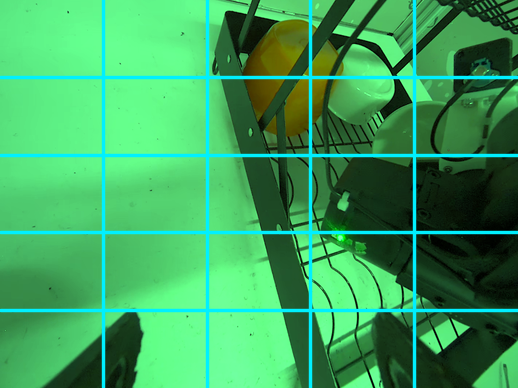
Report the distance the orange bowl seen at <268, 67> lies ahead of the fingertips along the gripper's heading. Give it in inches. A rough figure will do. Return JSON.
{"answer_in": 9}
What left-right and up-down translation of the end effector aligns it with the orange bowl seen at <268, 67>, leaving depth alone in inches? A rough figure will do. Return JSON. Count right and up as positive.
{"right_in": 1, "up_in": 3}
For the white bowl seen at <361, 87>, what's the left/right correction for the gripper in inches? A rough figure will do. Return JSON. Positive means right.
{"right_in": 6}
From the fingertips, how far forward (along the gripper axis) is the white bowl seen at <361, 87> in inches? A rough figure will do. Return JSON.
{"answer_in": 11}
